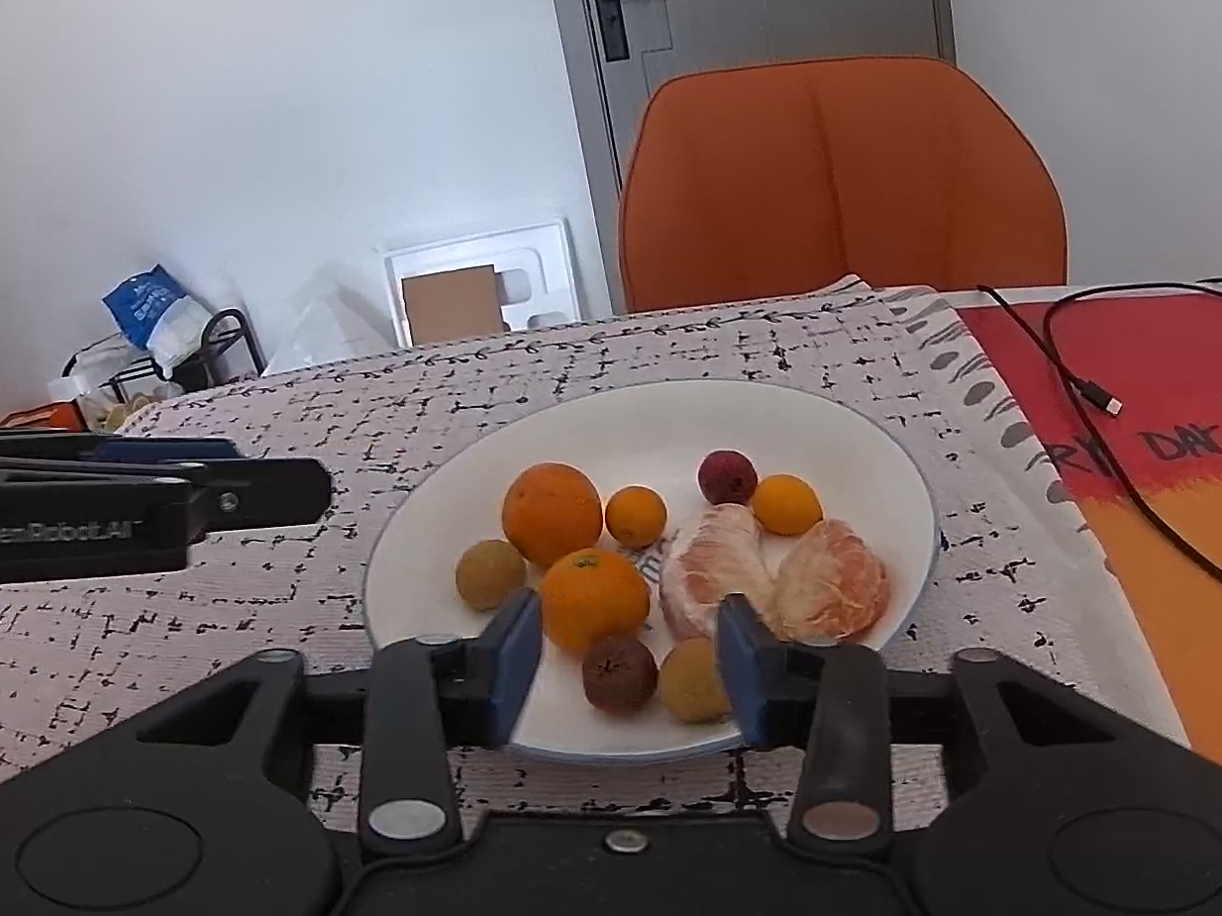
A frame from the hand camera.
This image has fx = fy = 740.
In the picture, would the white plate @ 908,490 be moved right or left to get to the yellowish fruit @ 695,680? Left.
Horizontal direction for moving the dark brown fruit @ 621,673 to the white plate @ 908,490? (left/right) Right.
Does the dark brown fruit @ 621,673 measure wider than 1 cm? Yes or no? Yes.
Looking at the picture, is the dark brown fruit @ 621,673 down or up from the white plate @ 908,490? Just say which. Down.
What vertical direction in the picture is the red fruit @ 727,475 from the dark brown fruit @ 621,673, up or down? Up.
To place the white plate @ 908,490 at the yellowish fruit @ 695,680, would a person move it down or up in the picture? Down.
